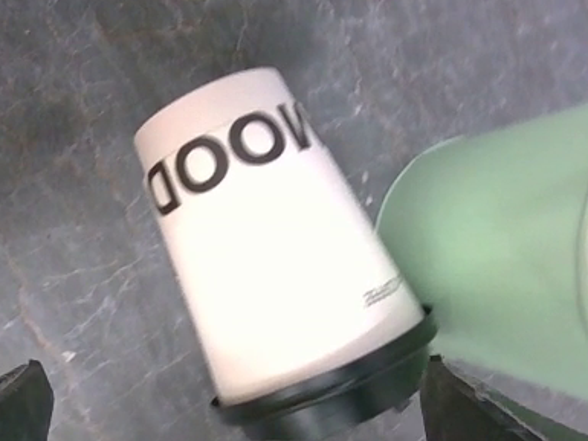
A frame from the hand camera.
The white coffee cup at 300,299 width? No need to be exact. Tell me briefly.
7 centimetres
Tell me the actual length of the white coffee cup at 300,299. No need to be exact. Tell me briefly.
around 10 centimetres
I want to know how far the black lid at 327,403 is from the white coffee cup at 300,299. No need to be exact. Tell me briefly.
Close to 3 centimetres.
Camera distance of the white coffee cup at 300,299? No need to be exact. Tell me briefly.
21 centimetres.
